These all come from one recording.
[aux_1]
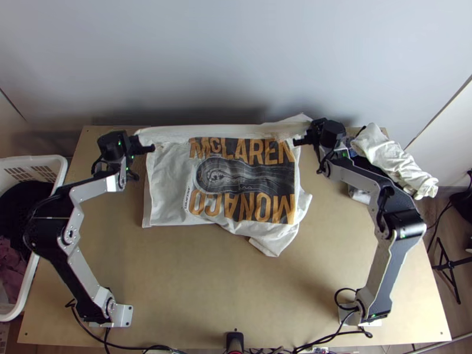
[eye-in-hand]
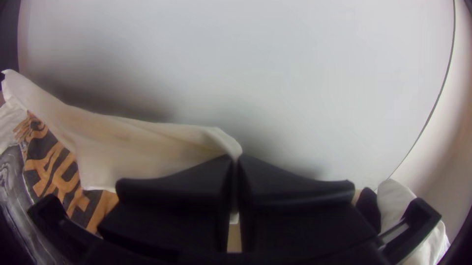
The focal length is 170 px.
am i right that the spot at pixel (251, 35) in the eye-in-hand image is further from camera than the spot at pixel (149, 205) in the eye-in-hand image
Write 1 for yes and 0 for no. 1
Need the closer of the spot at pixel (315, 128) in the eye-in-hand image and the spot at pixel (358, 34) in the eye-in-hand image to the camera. The spot at pixel (358, 34) in the eye-in-hand image
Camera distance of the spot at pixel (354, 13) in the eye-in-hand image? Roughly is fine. 209 millimeters
